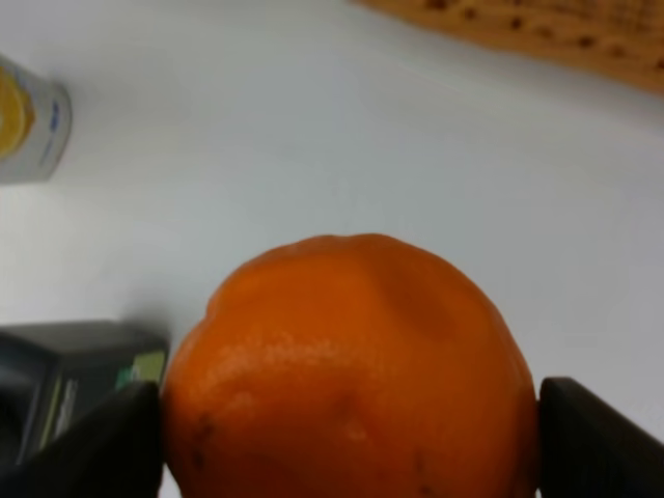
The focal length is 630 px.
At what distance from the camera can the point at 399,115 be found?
11.68 inches

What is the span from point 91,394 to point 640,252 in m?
0.237

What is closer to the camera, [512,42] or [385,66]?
[512,42]

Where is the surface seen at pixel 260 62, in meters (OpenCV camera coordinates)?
(-0.035, -0.090, 0.306)

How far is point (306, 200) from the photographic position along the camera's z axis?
0.302m

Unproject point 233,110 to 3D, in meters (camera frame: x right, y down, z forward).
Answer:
(-0.049, -0.068, 0.307)

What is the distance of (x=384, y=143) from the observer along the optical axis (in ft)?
0.976

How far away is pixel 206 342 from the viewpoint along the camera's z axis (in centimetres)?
10.1

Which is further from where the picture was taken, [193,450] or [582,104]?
[582,104]

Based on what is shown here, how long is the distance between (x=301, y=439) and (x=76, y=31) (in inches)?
11.51

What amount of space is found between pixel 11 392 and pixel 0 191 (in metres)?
0.149

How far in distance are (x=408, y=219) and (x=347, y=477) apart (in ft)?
0.695

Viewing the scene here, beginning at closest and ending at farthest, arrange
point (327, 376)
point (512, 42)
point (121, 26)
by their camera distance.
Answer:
point (327, 376)
point (512, 42)
point (121, 26)

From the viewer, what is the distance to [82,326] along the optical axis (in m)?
0.272

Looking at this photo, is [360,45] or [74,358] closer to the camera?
[74,358]

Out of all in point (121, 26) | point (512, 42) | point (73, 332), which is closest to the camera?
point (512, 42)

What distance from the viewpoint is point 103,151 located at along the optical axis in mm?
316

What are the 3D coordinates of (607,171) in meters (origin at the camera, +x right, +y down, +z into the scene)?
(0.122, -0.035, 0.284)

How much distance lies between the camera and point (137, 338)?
28.5cm

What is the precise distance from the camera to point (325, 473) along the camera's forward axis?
0.302ft

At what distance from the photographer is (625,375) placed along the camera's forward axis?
281 millimetres

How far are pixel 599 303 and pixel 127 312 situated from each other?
22.1 cm

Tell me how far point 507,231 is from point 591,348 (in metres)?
0.063
